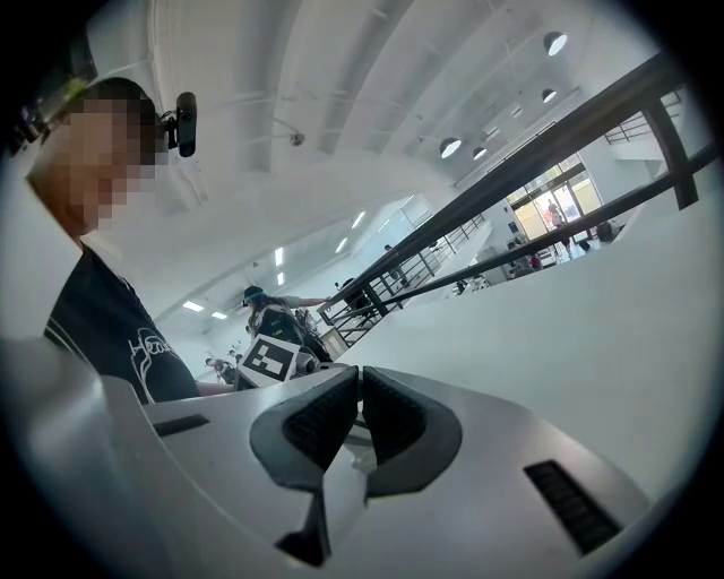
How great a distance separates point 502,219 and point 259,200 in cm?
843.5

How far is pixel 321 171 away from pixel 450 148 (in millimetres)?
2836

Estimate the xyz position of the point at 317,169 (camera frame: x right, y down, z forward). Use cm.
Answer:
(-99.3, -262.3, 325.4)

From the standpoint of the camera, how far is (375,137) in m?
3.614

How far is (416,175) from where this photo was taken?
486.6 centimetres

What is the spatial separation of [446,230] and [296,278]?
7065mm

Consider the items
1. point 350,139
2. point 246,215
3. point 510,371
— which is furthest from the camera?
point 350,139

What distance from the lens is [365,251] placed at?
6985mm

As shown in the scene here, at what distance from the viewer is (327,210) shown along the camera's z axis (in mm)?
3274

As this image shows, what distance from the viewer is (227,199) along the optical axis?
2.336m

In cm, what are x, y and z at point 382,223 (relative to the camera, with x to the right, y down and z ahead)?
(82.1, -261.5, 661.3)

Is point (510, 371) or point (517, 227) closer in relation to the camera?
point (510, 371)

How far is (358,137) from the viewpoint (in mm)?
3325

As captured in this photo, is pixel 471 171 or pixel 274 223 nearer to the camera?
pixel 274 223

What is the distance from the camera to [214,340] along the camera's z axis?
562.3 centimetres

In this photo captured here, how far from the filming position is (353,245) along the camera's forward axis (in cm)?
705.0

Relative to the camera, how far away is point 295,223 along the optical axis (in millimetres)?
2929

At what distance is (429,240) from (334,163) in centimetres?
407.3

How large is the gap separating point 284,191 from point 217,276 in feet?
6.422

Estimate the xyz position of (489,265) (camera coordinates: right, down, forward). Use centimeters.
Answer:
(46.1, -8.4, 53.7)

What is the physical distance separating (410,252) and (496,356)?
55.0 cm

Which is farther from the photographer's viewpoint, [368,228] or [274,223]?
[368,228]

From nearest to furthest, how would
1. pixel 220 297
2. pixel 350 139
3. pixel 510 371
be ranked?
pixel 510 371
pixel 350 139
pixel 220 297
